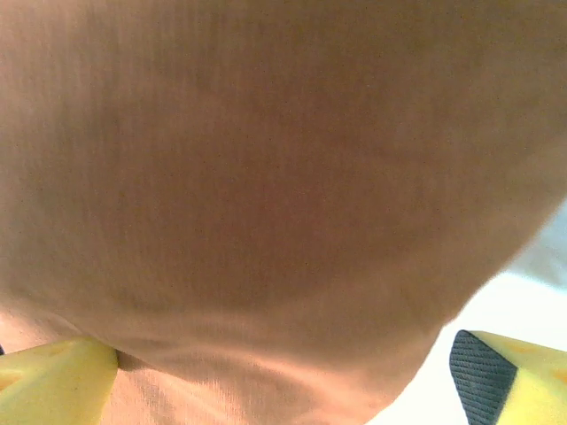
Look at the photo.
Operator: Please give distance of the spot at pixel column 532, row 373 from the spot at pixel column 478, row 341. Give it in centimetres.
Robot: 1.6 centimetres
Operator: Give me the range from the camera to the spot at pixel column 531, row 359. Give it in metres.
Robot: I'd estimate 0.073 metres.
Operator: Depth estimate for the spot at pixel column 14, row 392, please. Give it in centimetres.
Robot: About 6.0 centimetres.
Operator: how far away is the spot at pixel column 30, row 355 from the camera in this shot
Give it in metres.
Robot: The spot at pixel column 30, row 355 sits about 0.075 metres away.
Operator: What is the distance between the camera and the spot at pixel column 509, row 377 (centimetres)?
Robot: Estimated at 7.3 centimetres.
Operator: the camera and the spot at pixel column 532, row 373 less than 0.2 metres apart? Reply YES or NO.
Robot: YES
